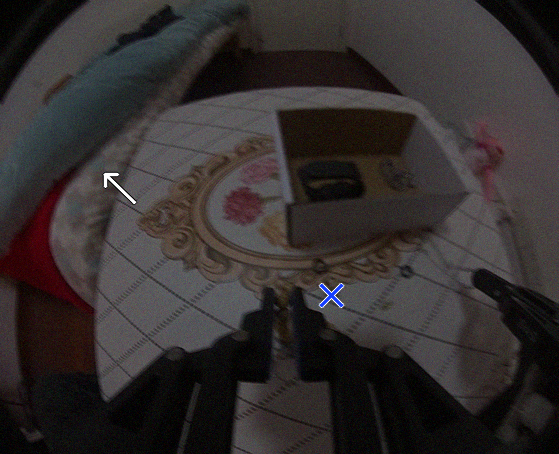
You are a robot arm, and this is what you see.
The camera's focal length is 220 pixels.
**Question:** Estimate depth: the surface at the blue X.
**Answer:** 0.181 metres.

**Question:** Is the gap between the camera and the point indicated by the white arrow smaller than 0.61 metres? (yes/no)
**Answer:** Yes.

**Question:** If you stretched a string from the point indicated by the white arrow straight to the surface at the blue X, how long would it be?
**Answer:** 0.388 metres.

